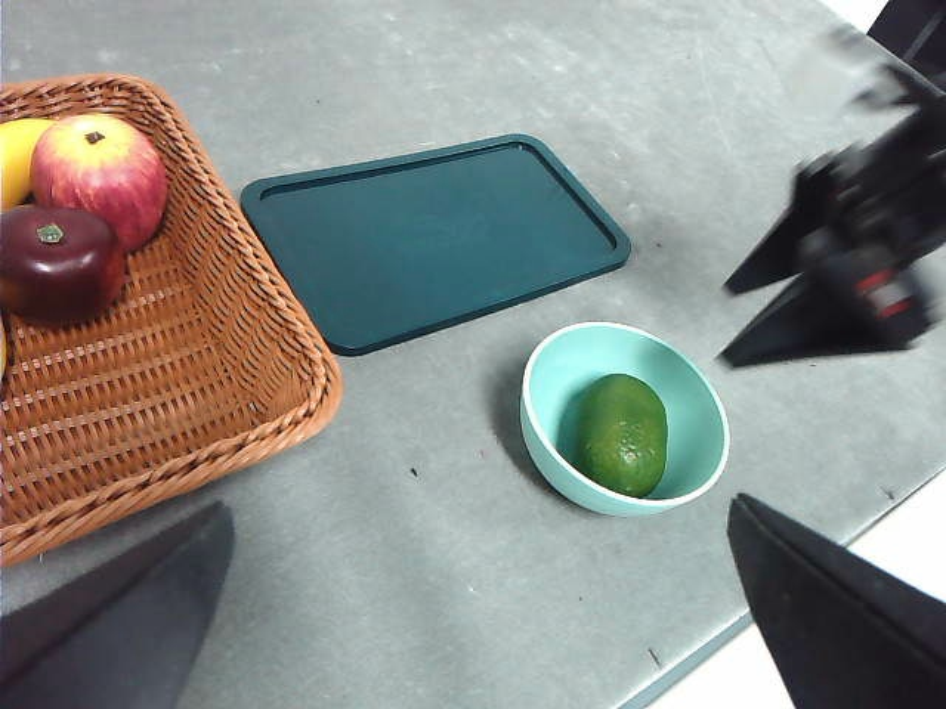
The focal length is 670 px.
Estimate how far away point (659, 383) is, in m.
0.417
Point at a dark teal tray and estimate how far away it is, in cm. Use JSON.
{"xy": [430, 238], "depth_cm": 49.2}
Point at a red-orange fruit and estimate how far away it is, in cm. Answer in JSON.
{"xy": [98, 176], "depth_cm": 36.0}
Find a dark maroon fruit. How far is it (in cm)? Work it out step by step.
Position in the image: (58, 259)
Edges: (62, 209), (62, 325)
Span in the image = 325 − 209 = 116 px
True span ≈ 6.0 cm
Distance from the camera = focal length × true span / span in the image = 670 × 6.0 / 116 = 34.7 cm
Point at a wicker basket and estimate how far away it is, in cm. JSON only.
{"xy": [179, 384], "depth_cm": 36.6}
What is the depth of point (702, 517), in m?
0.406
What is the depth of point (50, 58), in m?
0.517
